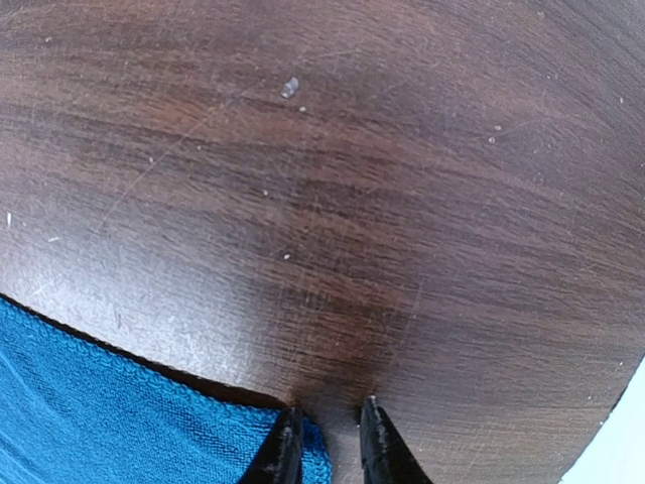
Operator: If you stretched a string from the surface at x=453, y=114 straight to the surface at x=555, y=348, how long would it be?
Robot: I'd say 8.2 cm.
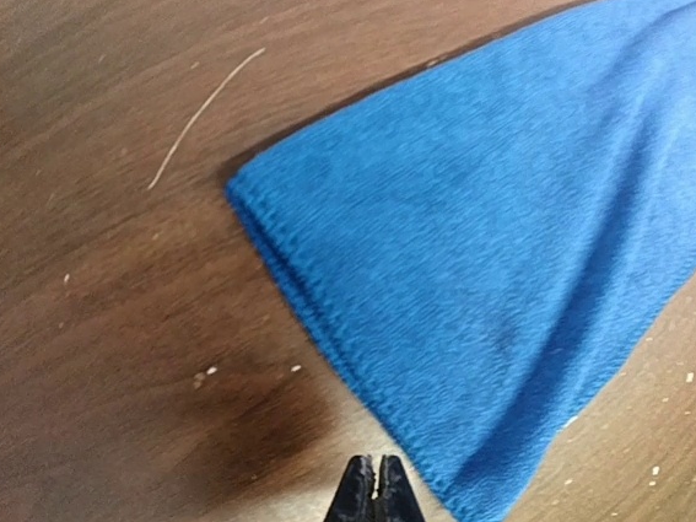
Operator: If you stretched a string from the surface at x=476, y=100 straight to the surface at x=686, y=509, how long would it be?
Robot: I'd say 25.5 cm.
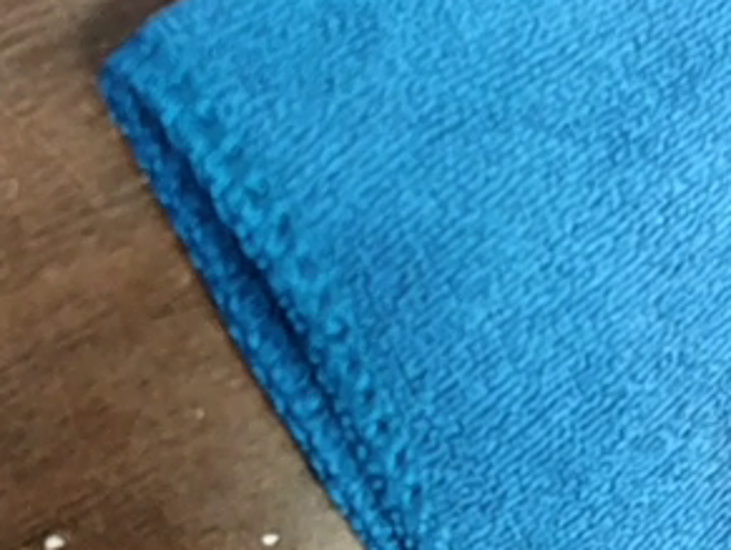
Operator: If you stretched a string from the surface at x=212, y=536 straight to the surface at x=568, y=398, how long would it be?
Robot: I'd say 4.4 cm.
